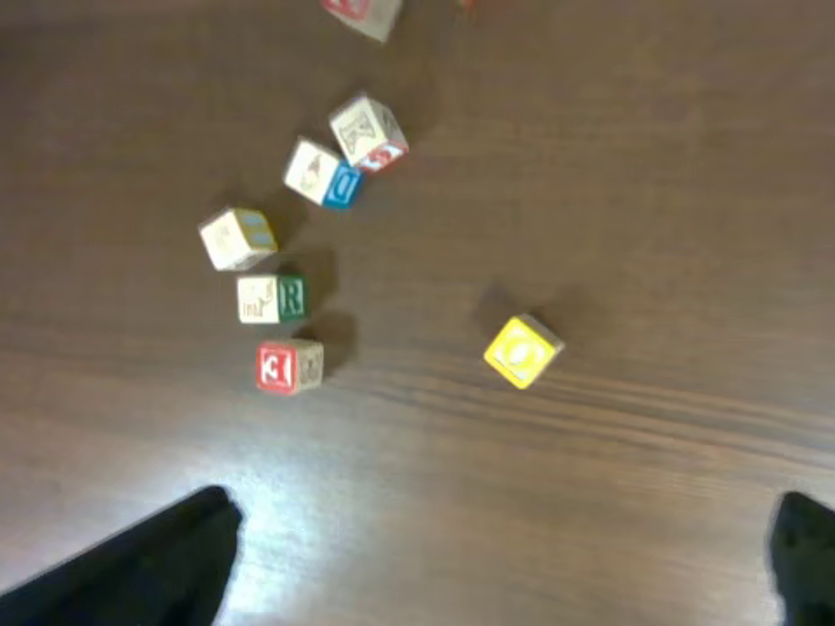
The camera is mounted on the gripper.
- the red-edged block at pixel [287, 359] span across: 4.1 cm
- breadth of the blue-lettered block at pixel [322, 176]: 4.2 cm
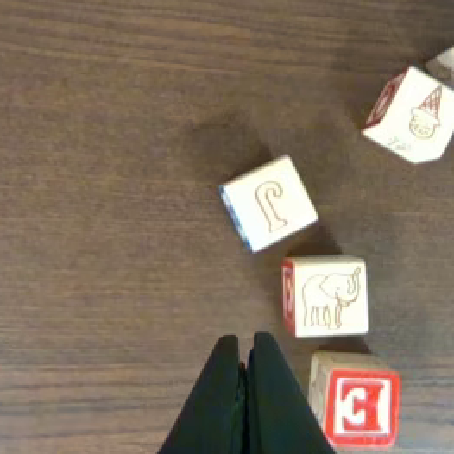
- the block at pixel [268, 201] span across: 3.1 cm
